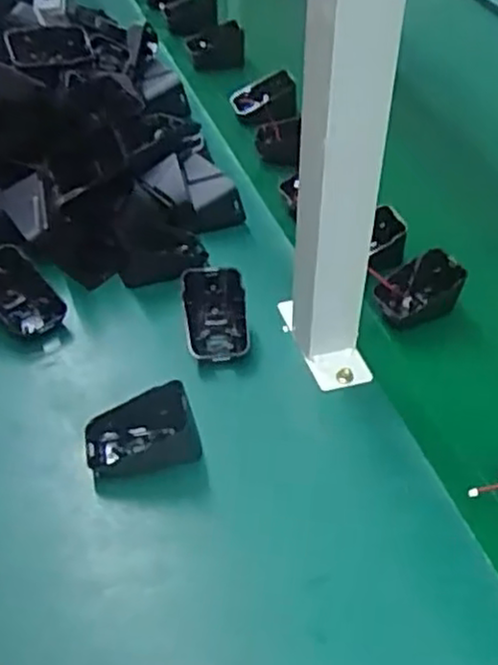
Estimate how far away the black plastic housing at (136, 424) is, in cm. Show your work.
Edges: (85, 447), (194, 418)
Actual size ~ 7.4 cm
Size in pixels = sqrt((194 - 85)**2 + (447 - 418)**2) = 113 px
Focal length ~ 710 px
Depth = focal length * actual size / size in pixels = 710 * 7.4 / 113 = 46.5 cm
